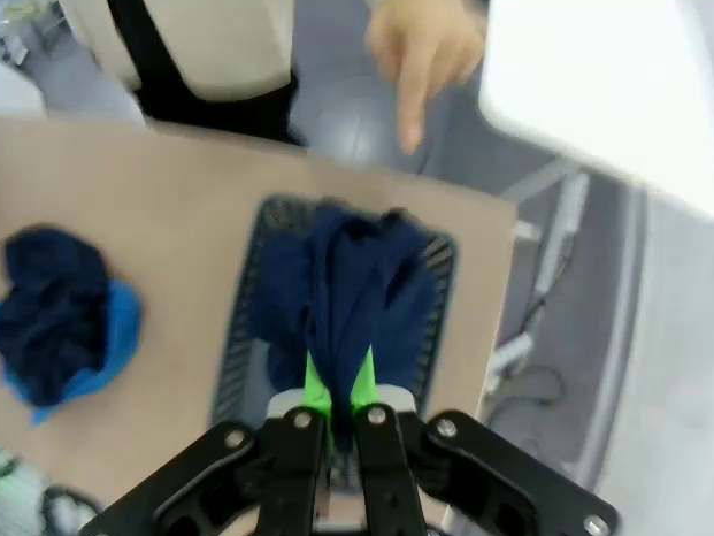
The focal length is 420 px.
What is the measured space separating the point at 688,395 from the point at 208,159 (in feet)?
4.880

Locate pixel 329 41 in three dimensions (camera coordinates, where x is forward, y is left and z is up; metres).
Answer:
(1.575, 0.116, 0.948)

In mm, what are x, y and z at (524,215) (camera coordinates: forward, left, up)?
(1490, -637, 199)

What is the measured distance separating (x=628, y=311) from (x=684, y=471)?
0.706 m

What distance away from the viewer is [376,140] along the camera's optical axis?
151.2cm

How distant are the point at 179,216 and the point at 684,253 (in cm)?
158.5

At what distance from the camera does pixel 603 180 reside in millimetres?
1542

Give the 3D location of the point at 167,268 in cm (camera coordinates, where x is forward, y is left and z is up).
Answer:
(54.2, 26.4, -0.1)

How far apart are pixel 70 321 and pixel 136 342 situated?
0.112 m

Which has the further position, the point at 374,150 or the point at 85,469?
the point at 374,150

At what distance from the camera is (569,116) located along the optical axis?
608 millimetres

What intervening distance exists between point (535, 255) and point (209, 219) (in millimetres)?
1261

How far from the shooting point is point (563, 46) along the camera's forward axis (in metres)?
0.640

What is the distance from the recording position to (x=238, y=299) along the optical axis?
43.5 centimetres

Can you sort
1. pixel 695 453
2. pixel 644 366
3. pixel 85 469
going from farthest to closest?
pixel 644 366 > pixel 695 453 > pixel 85 469

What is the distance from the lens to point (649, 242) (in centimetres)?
143.8

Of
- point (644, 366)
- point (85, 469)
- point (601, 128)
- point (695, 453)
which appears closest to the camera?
point (85, 469)

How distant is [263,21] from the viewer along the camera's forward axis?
0.516 metres

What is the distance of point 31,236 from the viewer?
0.480 meters

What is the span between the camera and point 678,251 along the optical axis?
4.053 feet

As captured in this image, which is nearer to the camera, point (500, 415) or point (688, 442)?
point (688, 442)

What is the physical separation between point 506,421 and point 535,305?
43.8 cm

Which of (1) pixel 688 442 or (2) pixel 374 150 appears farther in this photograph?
(2) pixel 374 150
